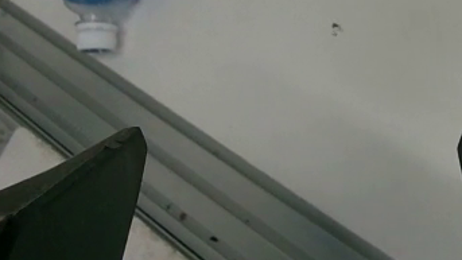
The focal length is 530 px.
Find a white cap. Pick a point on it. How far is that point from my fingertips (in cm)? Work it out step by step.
Where the fingertips would meet: pixel (299, 139), depth ≈ 14.9 cm
White cap: pixel (94, 35), depth ≈ 41.6 cm
Forward = object depth − fingertip depth = 41.6 − 14.9 = 26.7 cm
Right of the fingertips ≈ -16.5 cm
Down from the fingertips ≈ -3.9 cm
Straight-line distance = √(forward² + right² + down²) = √(26.7² + (-16.5)² + (-3.9)²) = 31.6 cm
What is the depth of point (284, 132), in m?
0.375
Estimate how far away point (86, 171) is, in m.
0.112
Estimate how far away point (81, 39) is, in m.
0.417
